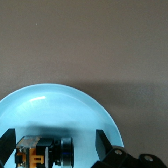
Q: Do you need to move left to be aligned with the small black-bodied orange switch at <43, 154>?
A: Yep
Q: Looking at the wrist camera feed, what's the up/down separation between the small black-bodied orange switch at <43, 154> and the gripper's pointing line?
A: Down by 12 mm
